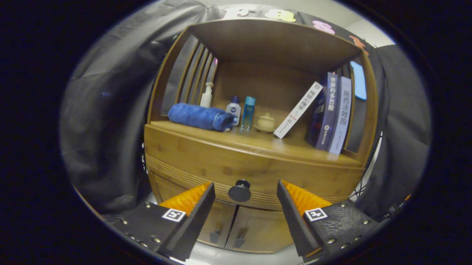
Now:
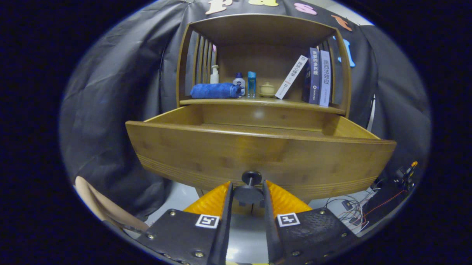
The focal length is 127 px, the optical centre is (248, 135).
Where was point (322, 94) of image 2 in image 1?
[335, 138]
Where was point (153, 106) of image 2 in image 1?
[139, 115]
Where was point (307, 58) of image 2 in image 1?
[322, 87]
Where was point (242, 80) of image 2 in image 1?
[237, 106]
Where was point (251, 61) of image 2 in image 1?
[253, 83]
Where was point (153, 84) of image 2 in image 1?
[145, 91]
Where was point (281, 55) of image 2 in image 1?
[291, 80]
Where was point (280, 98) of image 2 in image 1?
[280, 137]
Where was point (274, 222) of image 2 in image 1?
on the gripper
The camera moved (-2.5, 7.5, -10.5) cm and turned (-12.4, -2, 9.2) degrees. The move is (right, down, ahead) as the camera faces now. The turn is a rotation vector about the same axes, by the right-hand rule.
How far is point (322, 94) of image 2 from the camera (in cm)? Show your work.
Same point in image 1: (335, 138)
Lens distortion: too large to triangulate
Depth ≈ 36.7 cm
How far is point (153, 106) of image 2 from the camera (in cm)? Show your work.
Same point in image 1: (139, 115)
Lens distortion: too large to triangulate
Depth ≈ 61.1 cm
